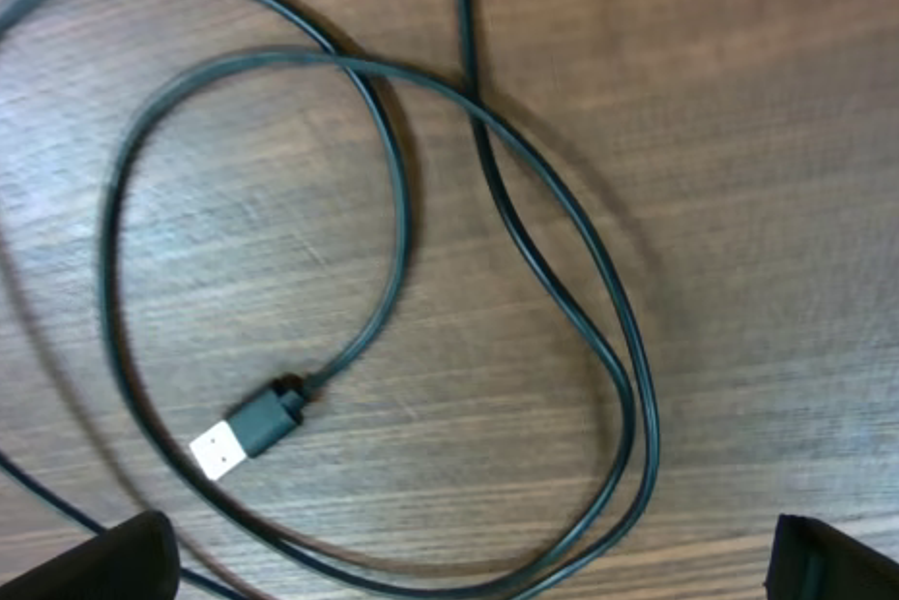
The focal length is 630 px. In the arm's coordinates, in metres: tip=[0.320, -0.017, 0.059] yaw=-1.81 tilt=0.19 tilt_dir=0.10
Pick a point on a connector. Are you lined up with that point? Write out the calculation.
Connector: at (267, 417)
Going straight down, the gripper lands at: (501, 381)
Error right in the image: about -0.061 m
Error up in the image: about -0.010 m
Image right, in the arm's axes = (cos(yaw), sin(yaw)) = (cos(-1.81), sin(-1.81)) = (-0.237, -0.972)
Image up, in the arm's axes = (-sin(yaw), cos(yaw)) = (0.972, -0.237)
Move = error right * image right + error up * image up = -0.061 * (-0.237, -0.972) + (-0.010) * (0.972, -0.237) = (0.005, 0.062) m
Target = tip + move = (0.320, -0.017) + (0.005, 0.062) = (0.325, 0.045) m
Length of the move = sqrt(0.005^2 + 0.062^2) = 0.062 m
Lined up (within 0.02 m)? 0.062 >= 0.02, so no
